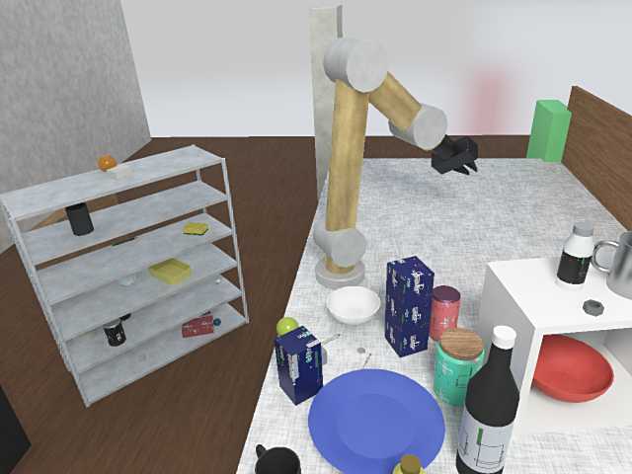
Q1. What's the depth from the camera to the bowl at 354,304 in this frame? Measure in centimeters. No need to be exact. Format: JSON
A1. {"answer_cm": 120}

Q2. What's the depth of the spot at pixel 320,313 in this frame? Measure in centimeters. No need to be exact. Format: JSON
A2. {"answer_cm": 119}

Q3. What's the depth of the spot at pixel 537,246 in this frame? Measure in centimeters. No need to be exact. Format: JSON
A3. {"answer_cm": 143}

